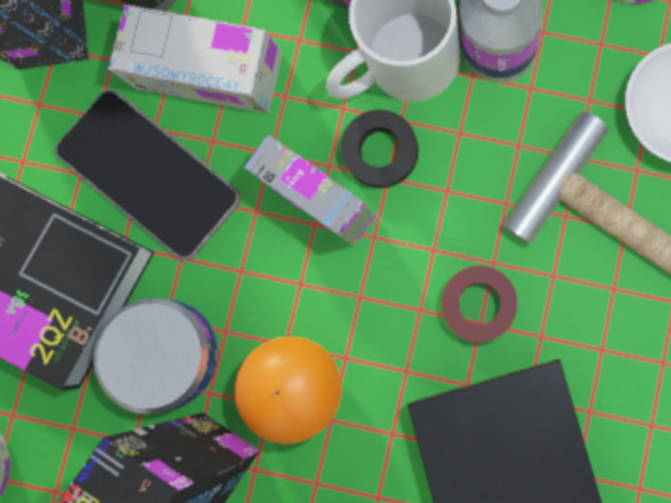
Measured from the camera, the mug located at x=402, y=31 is 76.3 cm away.
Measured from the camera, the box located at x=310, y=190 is 68.9 cm away.
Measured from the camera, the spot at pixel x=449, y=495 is 69.3 cm away.
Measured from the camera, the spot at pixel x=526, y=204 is 71.4 cm away.
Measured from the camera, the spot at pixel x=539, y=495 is 68.3 cm away.
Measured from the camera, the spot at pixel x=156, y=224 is 77.5 cm away.
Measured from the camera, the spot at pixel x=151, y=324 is 74.1 cm away.
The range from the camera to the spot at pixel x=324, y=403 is 69.2 cm.
